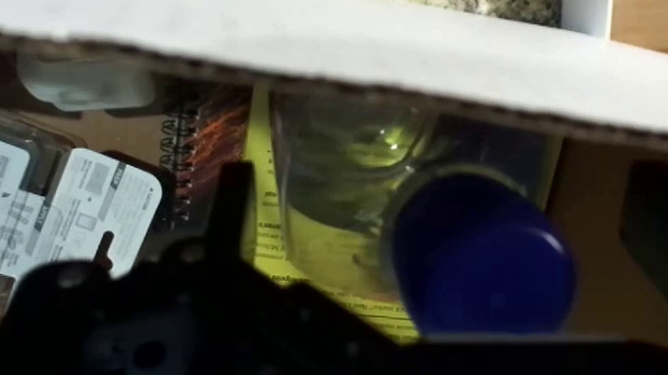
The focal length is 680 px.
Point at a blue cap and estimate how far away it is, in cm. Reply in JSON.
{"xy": [480, 255], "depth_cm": 11.2}
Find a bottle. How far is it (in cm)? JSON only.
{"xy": [418, 229], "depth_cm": 12.2}
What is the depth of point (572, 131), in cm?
7.2
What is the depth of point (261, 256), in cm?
31.0
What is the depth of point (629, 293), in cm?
25.0
